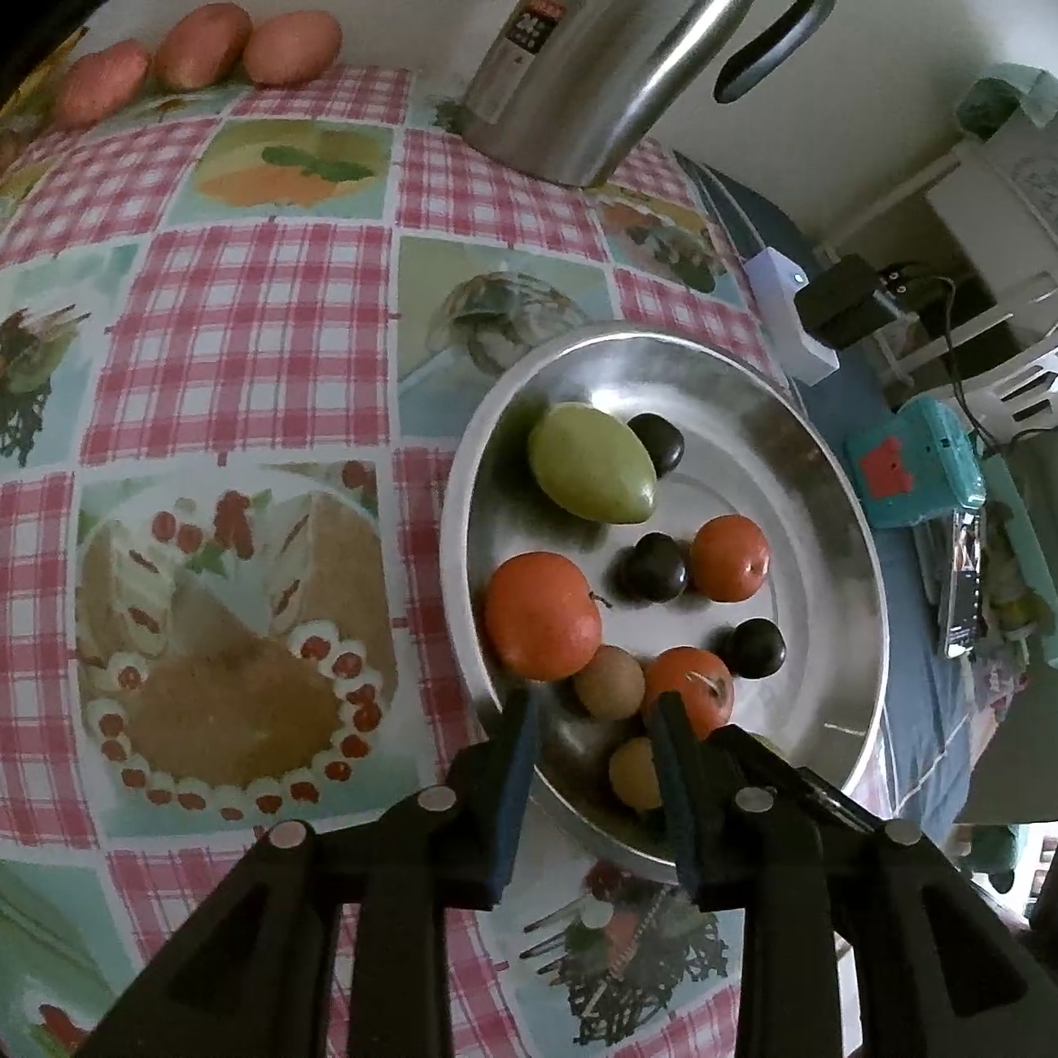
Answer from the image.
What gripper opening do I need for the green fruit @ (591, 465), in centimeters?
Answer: 5.1 centimeters
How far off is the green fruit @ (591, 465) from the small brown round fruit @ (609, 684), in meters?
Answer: 0.075 meters
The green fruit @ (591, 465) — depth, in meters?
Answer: 0.170 meters
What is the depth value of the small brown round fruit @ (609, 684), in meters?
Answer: 0.165 meters
